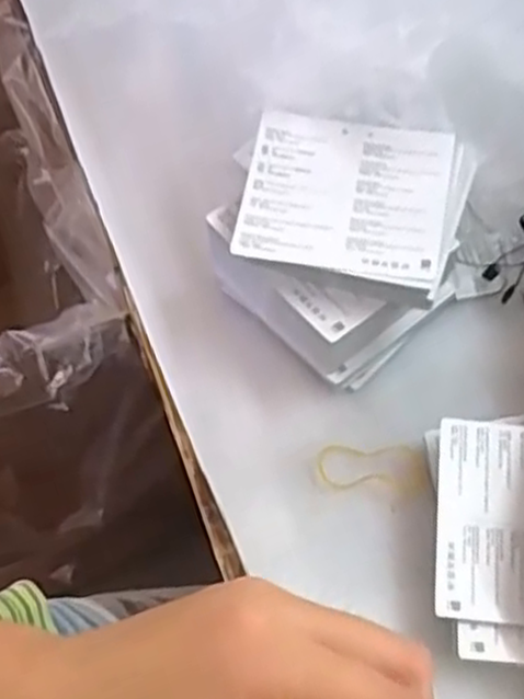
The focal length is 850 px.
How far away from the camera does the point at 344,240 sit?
1.407ft

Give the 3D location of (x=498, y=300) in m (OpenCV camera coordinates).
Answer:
(0.133, -0.025, 0.487)

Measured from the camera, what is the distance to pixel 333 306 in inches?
17.28

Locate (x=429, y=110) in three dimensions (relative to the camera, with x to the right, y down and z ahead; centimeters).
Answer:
(8.8, -12.1, 47.2)

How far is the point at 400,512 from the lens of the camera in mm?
420

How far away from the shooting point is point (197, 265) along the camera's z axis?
0.508 metres

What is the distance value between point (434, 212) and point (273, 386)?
0.121 m

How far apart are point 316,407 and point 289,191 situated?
11.0 centimetres

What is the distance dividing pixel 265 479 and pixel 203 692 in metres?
0.243

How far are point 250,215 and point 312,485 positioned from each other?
13.9 cm

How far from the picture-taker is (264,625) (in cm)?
20.6

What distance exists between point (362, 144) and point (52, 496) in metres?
0.454

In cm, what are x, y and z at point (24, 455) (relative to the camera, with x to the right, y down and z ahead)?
(-20.6, 9.5, 73.8)

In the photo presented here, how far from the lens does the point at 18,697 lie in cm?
22.4

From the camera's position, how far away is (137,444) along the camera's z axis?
78.4cm

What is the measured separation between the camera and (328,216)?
0.439 meters

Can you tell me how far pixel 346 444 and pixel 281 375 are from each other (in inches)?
2.17

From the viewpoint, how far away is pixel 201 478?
0.444 meters
